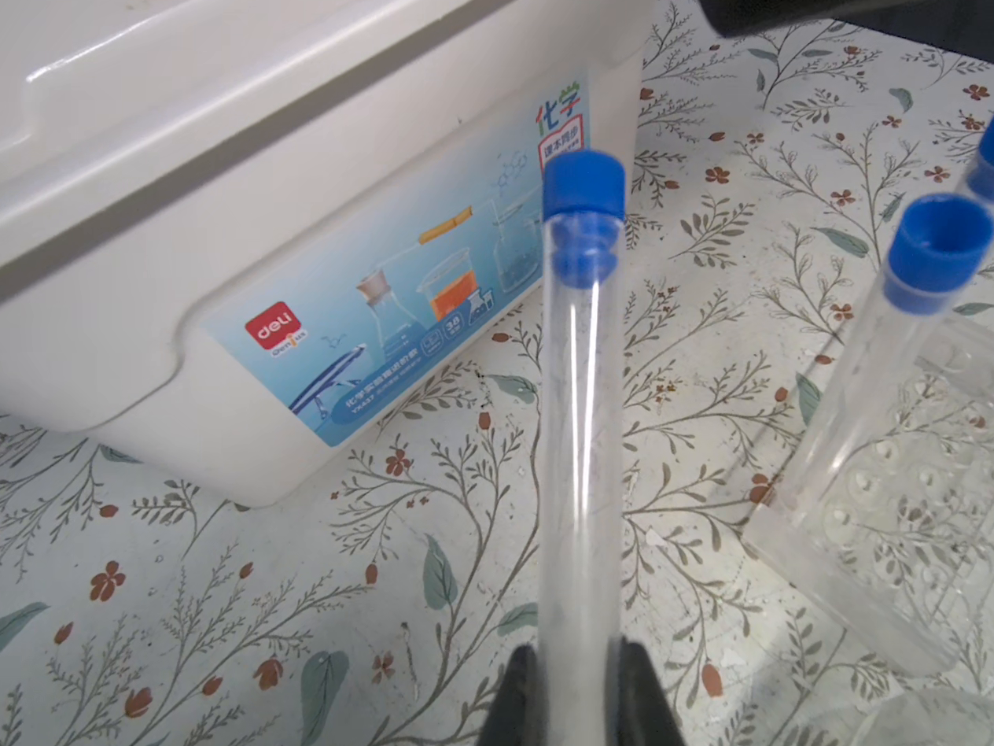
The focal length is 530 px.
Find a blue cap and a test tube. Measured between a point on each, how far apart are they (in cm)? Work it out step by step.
Blue cap: pixel (944, 236), depth: about 10.2 cm
Test tube: pixel (583, 177), depth: about 9.3 cm
Offset in the image plane: about 7.0 cm
Depth offset = 10.2 - 9.3 = 0.9 cm
Distance = sqrt(offset in the image plane^2 + depth offset^2) = sqrt(7.0^2 + 0.9^2) = 7.1 cm
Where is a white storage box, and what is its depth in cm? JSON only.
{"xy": [189, 131], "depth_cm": 13.0}
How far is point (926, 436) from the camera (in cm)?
24.8
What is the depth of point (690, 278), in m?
0.312
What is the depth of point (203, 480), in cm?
21.9
